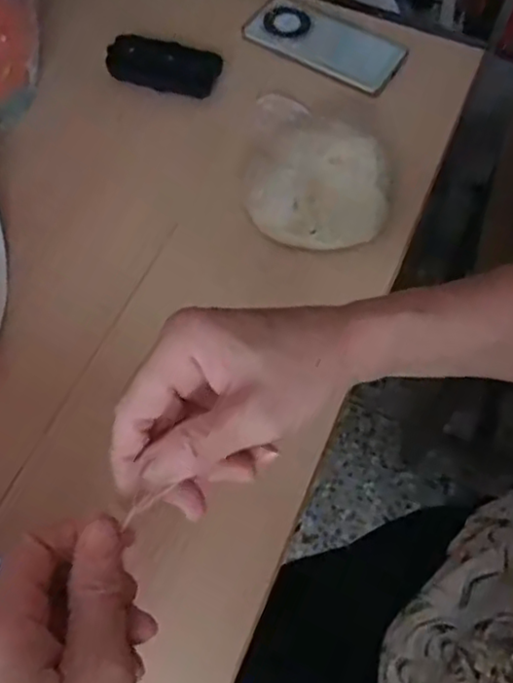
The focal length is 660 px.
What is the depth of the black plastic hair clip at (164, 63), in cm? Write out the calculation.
Edges: (105, 56), (219, 76)
Actual span ≈ 11.4 cm
Apparent span = √((219 − 105)² + (76 − 56)²) = 116 px
Distance = focal length × actual span / apparent span = 660 × 11.4 / 116 = 64.9 cm
